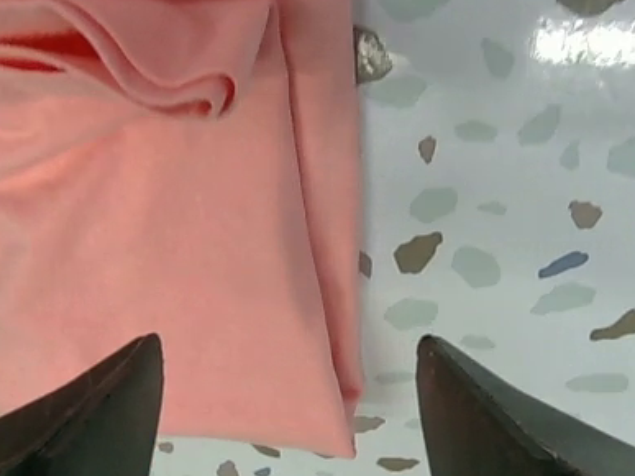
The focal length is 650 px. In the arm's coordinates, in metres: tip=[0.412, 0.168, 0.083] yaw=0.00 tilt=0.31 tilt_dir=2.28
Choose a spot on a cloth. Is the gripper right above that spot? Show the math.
Cloth: at (56, 130)
Where the gripper would land: (334, 199)
Error right in the picture ≈ -0.083 m
Error up in the picture ≈ 0.021 m
Picture right, in the arm's axes = (cos(yaw), sin(yaw)) = (cos(0.00), sin(0.00)) = (1.000, 0.000)
Picture up, in the arm's axes = (-sin(yaw), cos(yaw)) = (0.000, 1.000)
Move = error right × picture right + error up × picture up = -0.083 × (1.000, 0.000) + 0.021 × (0.000, 1.000) = (-0.083, 0.021) m
Target = tip + move = (0.412, 0.168) + (-0.083, 0.021) = (0.329, 0.189) m
Length of the move = √((-0.083)² + 0.021²) = 0.086 m
Lined up (within 0.02 m)? 0.086 ≥ 0.02, so no
